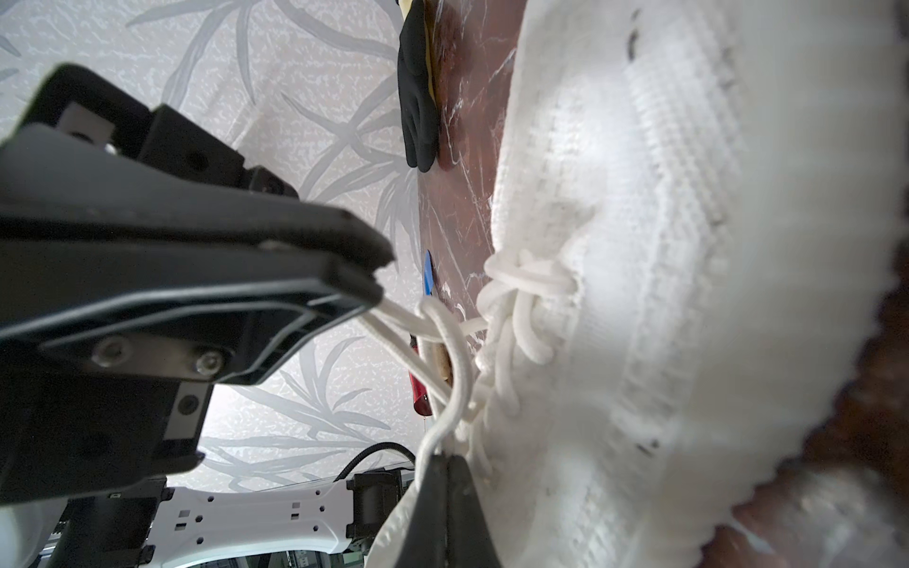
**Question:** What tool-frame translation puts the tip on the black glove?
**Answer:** 2.7 centimetres to the left; 11.8 centimetres up; 35.4 centimetres forward

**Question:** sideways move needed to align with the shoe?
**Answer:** 4.6 centimetres to the right

